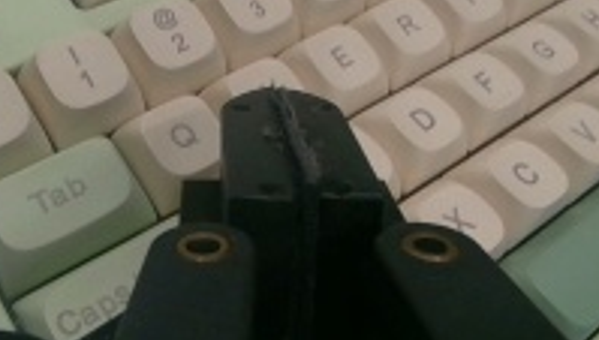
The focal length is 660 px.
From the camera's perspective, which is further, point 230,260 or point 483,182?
point 483,182

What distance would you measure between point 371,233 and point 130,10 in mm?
74

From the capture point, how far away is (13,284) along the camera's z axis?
9.6 centimetres

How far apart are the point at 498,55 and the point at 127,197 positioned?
85 millimetres

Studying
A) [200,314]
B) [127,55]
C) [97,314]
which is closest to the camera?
[200,314]

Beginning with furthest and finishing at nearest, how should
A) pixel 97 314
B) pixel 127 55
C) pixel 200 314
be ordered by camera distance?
pixel 127 55 > pixel 97 314 > pixel 200 314

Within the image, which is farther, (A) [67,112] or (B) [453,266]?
(A) [67,112]

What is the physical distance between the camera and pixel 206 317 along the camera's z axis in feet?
0.20

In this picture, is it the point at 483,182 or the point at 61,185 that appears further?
the point at 483,182

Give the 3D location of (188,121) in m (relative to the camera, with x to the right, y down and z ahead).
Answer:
(-0.020, -0.008, 0.113)

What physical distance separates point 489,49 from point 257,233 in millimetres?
87

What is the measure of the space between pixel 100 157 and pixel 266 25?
4.3 centimetres

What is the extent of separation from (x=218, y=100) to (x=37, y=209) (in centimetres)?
3.8

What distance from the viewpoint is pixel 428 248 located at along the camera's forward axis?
0.254 ft

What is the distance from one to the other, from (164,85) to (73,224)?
0.104 ft

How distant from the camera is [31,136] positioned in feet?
0.34

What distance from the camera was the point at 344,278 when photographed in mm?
80

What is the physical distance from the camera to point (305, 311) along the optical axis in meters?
0.08

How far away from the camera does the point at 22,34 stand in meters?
0.12

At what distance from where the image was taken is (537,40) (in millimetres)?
147

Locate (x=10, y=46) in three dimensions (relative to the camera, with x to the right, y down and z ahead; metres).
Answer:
(-0.054, -0.023, 0.115)

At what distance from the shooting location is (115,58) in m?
0.11

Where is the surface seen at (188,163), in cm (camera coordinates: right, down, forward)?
(-1.9, -0.1, 10.9)
